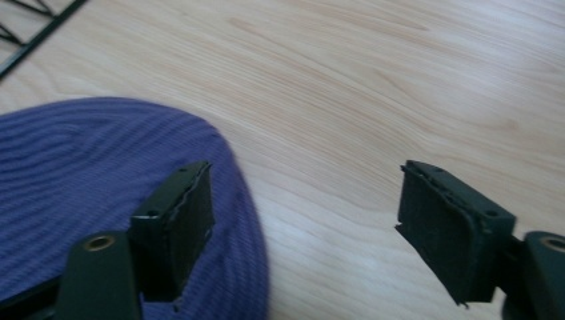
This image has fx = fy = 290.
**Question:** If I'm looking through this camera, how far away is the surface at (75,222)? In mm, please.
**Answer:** 148 millimeters.

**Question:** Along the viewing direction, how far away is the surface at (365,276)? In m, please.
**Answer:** 0.152 meters.

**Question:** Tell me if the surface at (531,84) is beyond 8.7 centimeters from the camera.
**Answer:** Yes.

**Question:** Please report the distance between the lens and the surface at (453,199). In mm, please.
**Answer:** 73 millimeters.

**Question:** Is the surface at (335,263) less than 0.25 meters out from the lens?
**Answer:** Yes.

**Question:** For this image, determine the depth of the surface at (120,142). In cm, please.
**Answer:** 16.7 centimeters.

